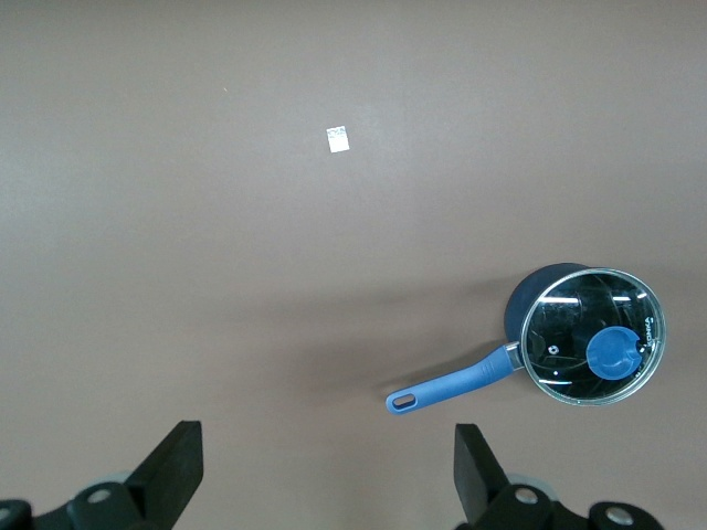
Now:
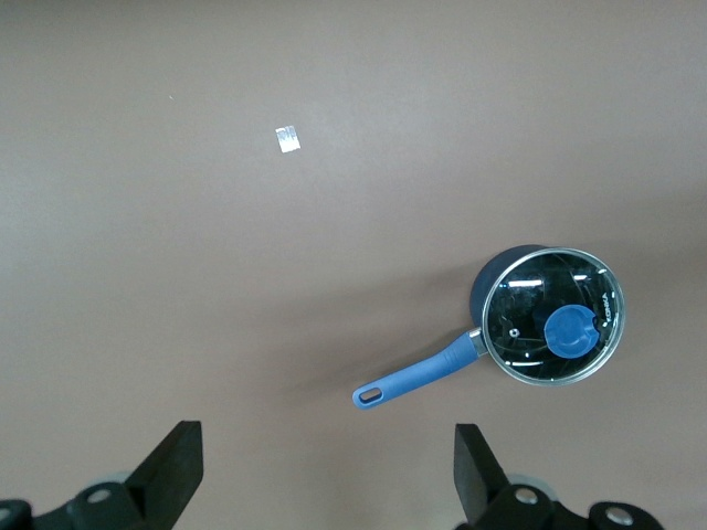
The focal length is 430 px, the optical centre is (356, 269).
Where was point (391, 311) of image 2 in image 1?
[426, 319]
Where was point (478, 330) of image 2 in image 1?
[515, 345]
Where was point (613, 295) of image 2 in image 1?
[654, 320]
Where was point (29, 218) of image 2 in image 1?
[73, 198]
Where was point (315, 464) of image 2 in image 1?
[335, 466]
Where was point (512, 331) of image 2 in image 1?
[550, 348]
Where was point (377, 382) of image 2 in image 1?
[411, 389]
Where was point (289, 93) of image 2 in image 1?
[344, 94]
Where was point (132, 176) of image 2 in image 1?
[179, 164]
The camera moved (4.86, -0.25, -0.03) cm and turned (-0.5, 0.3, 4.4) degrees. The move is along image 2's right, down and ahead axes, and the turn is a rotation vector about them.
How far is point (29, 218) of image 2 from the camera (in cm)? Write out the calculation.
Match in image 1: (73, 198)
Lens distortion: small
With the camera's turn undone = (73, 198) rotated by (0.5, -0.3, -4.4) degrees = (65, 216)
Disparity in x = 65 - 29 = 36 px
Pixels from centre = 65 - 356 = -291 px
Depth = (focal length * move right - pixels from centre * move ahead) / disparity = (430 * 4.86 - (-291) * (-0.03)) / 36 = (2089.8 - 8.73) / 36 = 2081.07 / 36 = 57.8 cm
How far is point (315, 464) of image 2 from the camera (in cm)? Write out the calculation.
Match in image 1: (335, 466)
Lens distortion: small
With the camera's turn undone = (335, 466) rotated by (0.5, -0.3, -4.4) degrees = (348, 463)
Disparity in x = 348 - 315 = 33 px
Pixels from centre = 348 - 356 = -8 px
Depth = (focal length * move right - pixels from centre * move ahead) / disparity = (430 * 4.86 - (-8) * (-0.03)) / 33 = (2089.8 - 0.24) / 33 = 2089.56 / 33 = 63.3 cm
